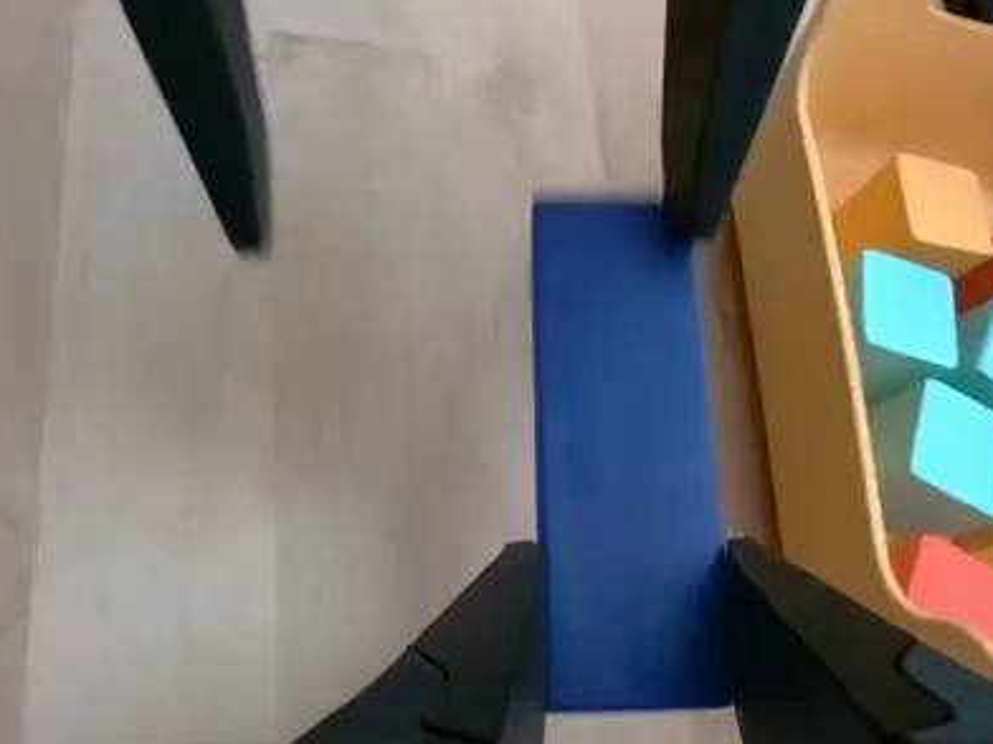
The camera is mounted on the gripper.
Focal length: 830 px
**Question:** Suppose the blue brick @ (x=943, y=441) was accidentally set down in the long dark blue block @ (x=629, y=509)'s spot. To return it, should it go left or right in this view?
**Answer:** right

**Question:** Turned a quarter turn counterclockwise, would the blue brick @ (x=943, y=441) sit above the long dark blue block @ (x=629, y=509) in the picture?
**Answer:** yes

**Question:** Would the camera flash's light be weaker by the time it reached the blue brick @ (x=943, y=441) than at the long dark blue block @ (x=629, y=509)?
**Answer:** yes

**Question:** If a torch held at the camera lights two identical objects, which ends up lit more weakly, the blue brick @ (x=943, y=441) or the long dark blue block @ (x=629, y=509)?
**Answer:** the blue brick

